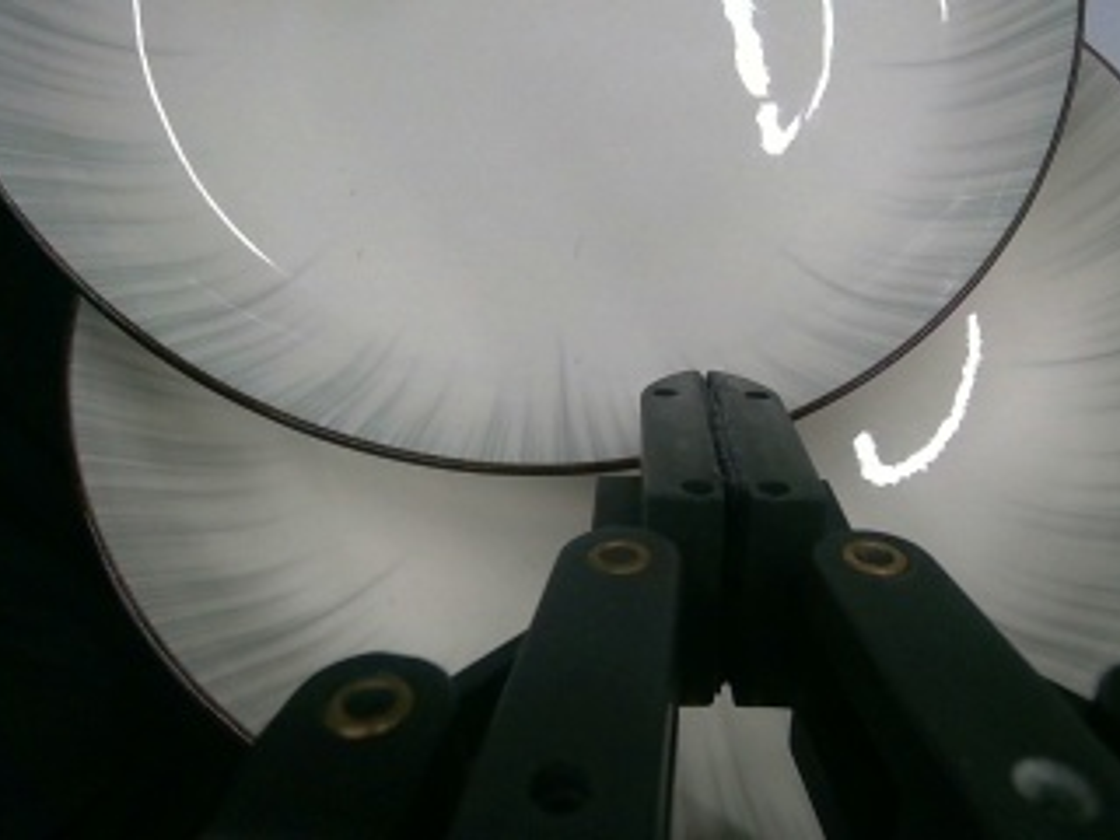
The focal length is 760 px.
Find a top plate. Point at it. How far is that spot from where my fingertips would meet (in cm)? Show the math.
Where the fingertips would meet: at (703, 464), depth ≈ 11.2 cm
Top plate: at (446, 215), depth ≈ 15.7 cm
Forward = object depth - fingertip depth = 15.7 - 11.2 = 4.5 cm
Right of the fingertips ≈ -4.9 cm
Down from the fingertips ≈ -4.9 cm
Distance = sqrt(forward^2 + right^2 + down^2) = sqrt(4.5^2 + (-4.9)^2 + (-4.9)^2) = 8.3 cm
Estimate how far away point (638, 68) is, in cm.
16.8
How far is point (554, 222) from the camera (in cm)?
16.1
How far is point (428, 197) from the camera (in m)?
0.16
